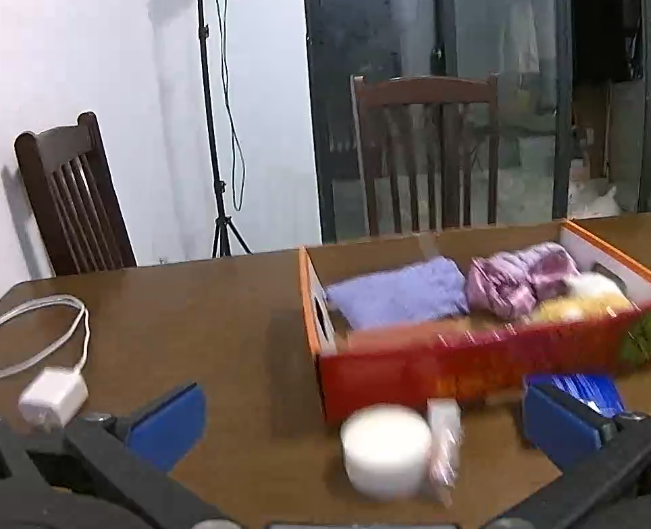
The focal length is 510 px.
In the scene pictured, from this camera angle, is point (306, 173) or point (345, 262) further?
point (306, 173)

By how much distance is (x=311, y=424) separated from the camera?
384mm

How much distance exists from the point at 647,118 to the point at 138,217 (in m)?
2.37

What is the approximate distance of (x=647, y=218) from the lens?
74.4cm

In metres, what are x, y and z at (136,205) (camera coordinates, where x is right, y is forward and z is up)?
(-0.588, 1.480, 0.182)

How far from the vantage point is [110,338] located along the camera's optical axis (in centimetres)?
53.7

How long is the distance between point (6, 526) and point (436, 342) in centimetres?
32.7

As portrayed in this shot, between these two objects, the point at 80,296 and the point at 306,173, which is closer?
the point at 80,296

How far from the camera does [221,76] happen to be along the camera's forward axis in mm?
1788

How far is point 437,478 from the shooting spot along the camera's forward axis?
0.967 ft

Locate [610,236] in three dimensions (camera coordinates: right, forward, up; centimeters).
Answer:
(43.1, 68.1, 4.3)

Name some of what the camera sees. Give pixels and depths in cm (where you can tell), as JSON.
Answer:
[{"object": "orange-red cardboard box", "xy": [477, 359], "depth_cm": 36.1}, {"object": "brown table", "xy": [206, 325], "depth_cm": 55.1}, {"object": "white round tub", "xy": [385, 450], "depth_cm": 30.6}, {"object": "small packet", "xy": [444, 447], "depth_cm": 30.9}, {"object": "blue packet", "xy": [585, 393]}, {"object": "light stand", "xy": [205, 68], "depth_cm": 161.3}]

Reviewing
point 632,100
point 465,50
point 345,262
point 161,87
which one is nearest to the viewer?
point 345,262

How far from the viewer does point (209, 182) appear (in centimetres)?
196.6

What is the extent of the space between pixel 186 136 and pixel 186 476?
173.6 cm

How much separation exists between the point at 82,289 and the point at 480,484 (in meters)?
0.60

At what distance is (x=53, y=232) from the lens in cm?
76.3

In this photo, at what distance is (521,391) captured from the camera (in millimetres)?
380
